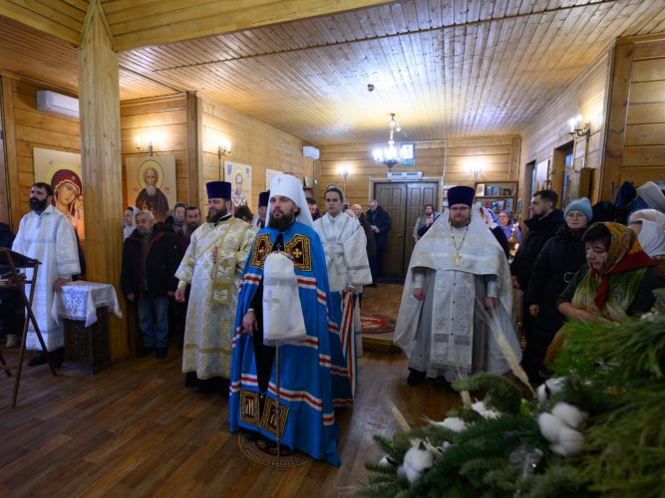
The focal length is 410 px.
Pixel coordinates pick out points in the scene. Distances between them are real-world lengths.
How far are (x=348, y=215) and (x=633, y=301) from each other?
2.28m

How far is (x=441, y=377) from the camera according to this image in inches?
162

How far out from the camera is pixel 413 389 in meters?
3.88

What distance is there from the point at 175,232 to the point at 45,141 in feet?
9.34

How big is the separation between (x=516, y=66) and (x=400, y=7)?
2.58 metres

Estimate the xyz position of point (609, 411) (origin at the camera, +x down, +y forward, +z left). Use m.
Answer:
(0.24, 0.67, -0.40)

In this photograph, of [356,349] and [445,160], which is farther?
[445,160]

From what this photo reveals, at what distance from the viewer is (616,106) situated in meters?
4.95

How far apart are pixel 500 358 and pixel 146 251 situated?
3629 mm

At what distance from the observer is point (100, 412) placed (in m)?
3.06

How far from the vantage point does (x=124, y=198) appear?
23.1 ft

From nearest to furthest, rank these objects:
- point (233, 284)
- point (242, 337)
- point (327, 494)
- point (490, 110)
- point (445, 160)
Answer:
point (327, 494) < point (242, 337) < point (233, 284) < point (490, 110) < point (445, 160)

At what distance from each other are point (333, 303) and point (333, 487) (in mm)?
1306

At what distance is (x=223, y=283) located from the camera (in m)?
3.47

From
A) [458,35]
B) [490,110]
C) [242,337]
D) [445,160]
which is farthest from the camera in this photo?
[445,160]

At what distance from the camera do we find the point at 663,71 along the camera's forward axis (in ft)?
15.9

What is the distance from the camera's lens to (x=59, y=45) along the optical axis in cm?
420

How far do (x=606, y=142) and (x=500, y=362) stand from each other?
2.93m

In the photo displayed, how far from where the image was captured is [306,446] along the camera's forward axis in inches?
105

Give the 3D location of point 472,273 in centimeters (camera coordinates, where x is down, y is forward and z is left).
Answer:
(21, 372, -116)

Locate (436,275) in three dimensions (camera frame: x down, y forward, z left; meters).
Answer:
(0.24, 3.84, -0.90)

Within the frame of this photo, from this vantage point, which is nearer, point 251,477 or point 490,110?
point 251,477

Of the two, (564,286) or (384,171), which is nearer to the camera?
(564,286)
